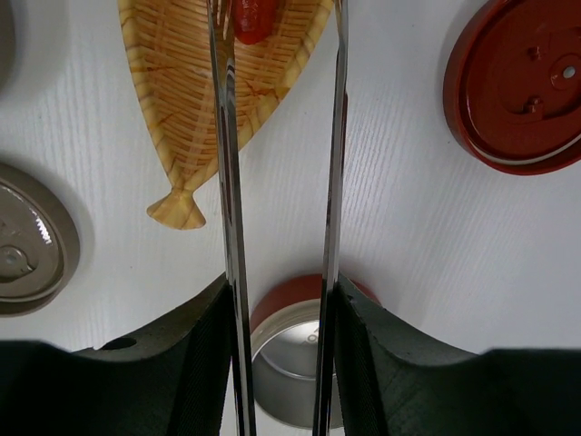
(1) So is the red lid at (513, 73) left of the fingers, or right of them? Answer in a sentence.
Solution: I'd say right.
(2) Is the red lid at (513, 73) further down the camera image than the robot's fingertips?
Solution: No.
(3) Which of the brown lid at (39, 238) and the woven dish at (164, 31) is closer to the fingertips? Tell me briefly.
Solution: The woven dish.
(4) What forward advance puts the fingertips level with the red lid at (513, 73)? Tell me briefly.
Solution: 126 mm from the fingertips.
